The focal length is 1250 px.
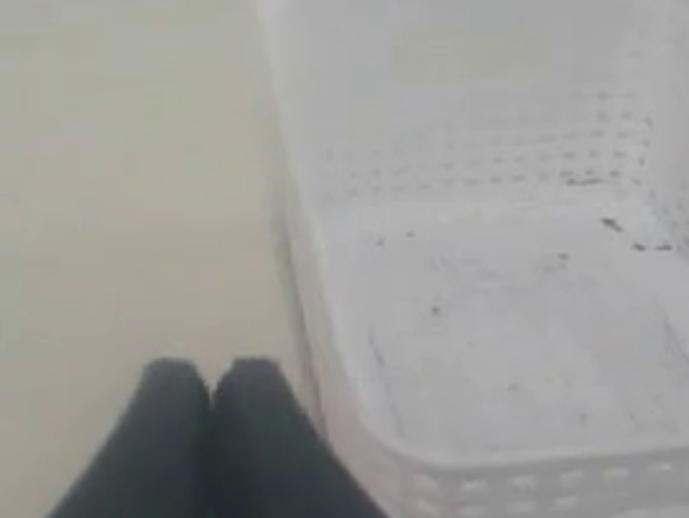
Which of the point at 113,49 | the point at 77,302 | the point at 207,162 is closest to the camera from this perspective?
the point at 77,302

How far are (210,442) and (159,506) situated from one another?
0.036ft

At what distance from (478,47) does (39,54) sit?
8.83 inches

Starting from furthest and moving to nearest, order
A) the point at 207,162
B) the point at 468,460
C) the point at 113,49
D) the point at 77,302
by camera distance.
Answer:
the point at 113,49
the point at 207,162
the point at 77,302
the point at 468,460

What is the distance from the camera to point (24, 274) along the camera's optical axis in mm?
425

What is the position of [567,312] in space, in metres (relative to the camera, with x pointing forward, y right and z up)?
(0.415, 0.071, -0.016)

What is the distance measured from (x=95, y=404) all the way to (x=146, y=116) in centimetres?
17.0

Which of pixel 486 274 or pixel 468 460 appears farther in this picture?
pixel 486 274

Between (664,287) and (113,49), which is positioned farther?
(113,49)

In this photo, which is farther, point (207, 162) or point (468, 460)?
point (207, 162)

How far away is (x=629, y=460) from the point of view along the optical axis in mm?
252

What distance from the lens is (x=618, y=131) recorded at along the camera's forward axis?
45.5 cm

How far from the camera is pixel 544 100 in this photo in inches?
17.65

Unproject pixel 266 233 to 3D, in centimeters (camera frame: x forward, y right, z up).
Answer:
(45.0, -2.8, 0.9)

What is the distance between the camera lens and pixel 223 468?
9.5cm

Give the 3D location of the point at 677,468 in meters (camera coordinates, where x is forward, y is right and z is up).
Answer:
(0.257, 0.064, -0.040)

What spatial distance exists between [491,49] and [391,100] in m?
0.04

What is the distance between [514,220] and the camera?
1.498ft

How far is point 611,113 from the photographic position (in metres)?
0.45

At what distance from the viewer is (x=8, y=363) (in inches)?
15.46

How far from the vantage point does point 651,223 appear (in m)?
0.45

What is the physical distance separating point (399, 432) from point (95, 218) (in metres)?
0.15
